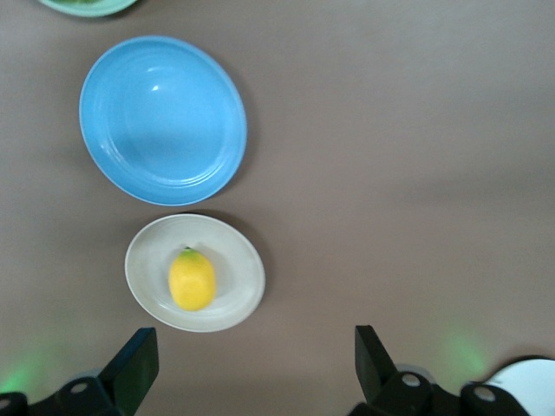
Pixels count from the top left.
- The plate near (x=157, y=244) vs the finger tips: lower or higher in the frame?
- Higher
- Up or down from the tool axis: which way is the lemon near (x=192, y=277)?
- Down
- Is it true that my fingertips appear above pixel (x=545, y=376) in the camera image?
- Yes
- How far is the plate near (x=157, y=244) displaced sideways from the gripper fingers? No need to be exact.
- Left 157 mm
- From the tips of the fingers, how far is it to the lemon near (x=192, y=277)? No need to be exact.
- Around 294 mm
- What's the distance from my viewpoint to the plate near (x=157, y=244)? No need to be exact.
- Around 466 mm
